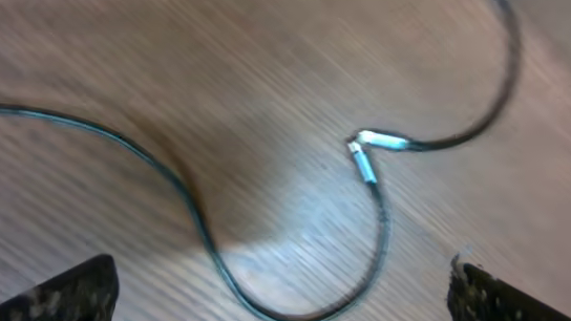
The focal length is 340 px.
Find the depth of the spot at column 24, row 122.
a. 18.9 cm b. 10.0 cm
a

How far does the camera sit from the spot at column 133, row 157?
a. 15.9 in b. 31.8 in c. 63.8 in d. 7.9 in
d

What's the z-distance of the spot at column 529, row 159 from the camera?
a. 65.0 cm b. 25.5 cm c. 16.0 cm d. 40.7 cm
b

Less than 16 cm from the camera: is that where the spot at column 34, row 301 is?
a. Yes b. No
a

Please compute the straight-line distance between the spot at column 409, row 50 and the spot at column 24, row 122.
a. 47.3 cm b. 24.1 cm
b

